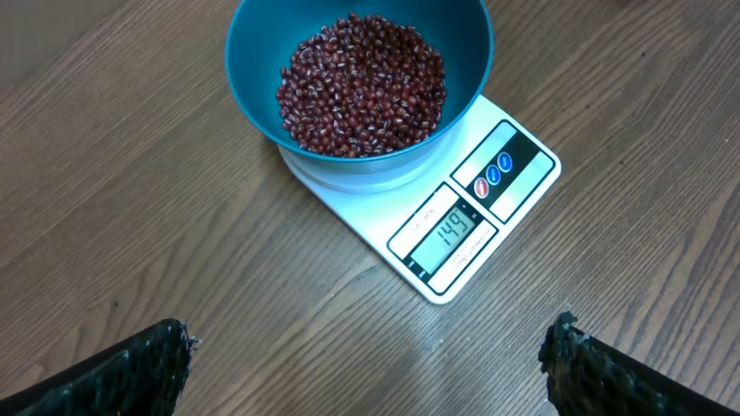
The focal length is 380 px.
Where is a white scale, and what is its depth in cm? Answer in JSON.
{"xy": [435, 221], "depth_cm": 28.0}
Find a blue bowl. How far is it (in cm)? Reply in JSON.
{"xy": [271, 23], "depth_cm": 27.0}
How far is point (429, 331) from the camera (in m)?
0.276
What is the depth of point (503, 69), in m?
0.338
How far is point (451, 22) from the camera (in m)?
0.269
